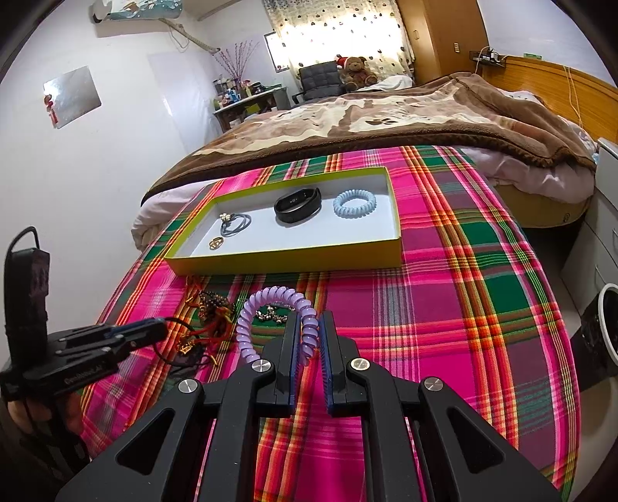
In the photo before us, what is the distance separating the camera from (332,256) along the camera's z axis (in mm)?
205

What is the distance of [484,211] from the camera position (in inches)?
8.57

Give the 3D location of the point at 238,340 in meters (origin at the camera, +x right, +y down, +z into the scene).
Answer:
(-0.040, 0.047, 0.129)

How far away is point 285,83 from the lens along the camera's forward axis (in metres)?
2.138

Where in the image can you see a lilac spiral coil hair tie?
[270,305]

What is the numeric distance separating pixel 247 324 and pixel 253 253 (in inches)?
3.83

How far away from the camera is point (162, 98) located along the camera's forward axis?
1.395 metres

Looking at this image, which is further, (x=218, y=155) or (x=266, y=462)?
(x=218, y=155)

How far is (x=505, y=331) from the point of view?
0.126 meters

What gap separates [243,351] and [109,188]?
5.412 feet

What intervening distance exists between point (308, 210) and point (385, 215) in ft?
0.309

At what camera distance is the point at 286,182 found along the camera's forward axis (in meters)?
0.329

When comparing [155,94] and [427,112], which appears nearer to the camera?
[427,112]

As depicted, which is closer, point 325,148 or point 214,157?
point 325,148

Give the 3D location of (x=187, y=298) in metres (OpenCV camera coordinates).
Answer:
(-0.138, 0.046, 0.249)

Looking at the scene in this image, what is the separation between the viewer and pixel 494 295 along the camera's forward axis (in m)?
0.150

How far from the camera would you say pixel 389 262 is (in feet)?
0.653

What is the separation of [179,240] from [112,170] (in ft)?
4.823
